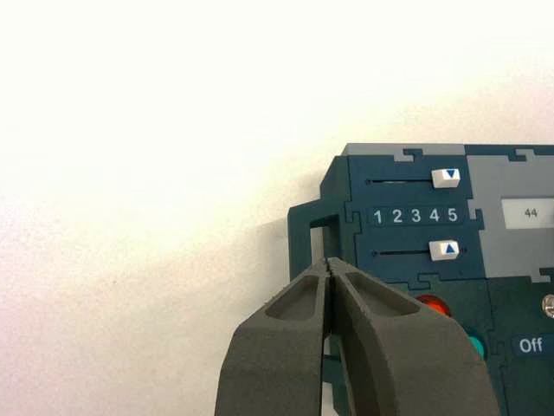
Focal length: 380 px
Prompt: From where this photo was taken, how far away is the spot at pixel (185,39)? A rough figure will do.
Response: Approximately 16 in

Prompt: Please determine whether the spot at pixel (42,20) is closer to the camera than the spot at pixel (177,295).
Response: No

Prompt: what depth is the spot at pixel (261,266) at
A rough figure will do.
Response: Approximately 14 in

Prompt: Which of the spot at pixel (124,173) and the spot at pixel (337,20) is at the greater distance from the camera?
Response: The spot at pixel (337,20)

Prompt: Need depth of the spot at pixel (280,18) from the camera. A rough figure will do.
Response: Approximately 16 in

Prompt: I want to know how far the spot at pixel (185,39) is from the spot at pixel (177,295). A rough figure will do.
Response: Approximately 10 in

